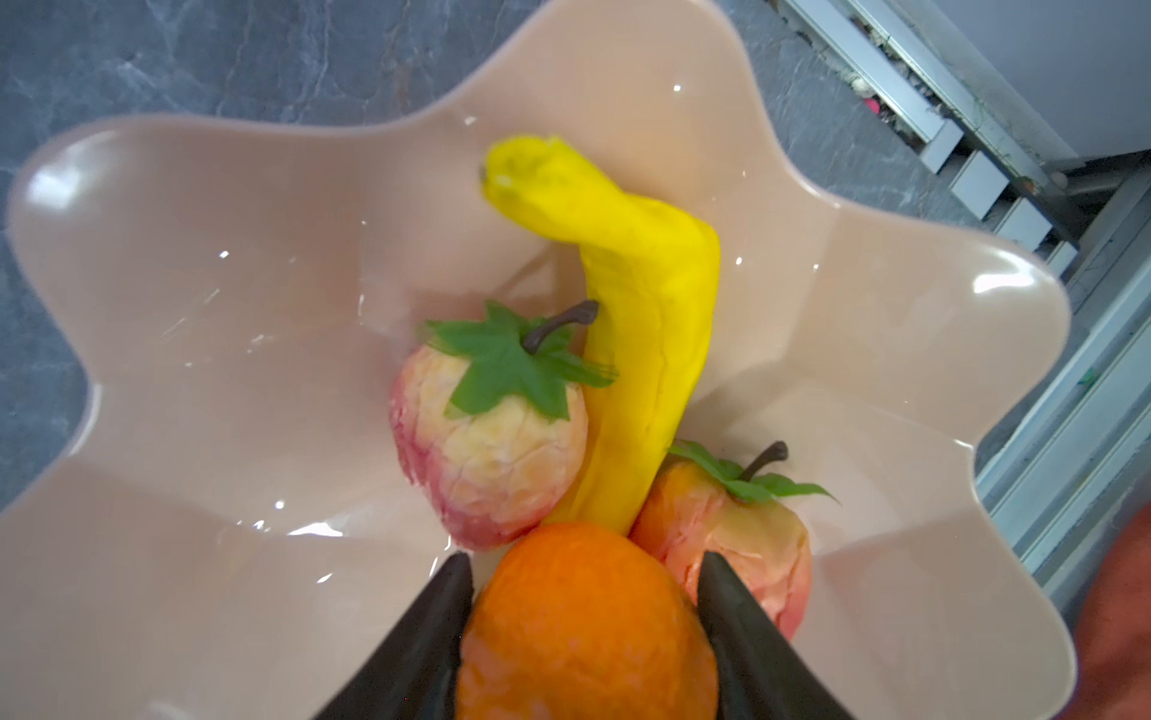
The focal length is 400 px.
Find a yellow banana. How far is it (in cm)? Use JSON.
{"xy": [647, 325], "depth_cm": 8.6}
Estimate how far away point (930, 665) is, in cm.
12.1
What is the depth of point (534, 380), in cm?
9.0
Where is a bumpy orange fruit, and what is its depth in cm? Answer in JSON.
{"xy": [586, 622], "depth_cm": 7.2}
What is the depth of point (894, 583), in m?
0.12
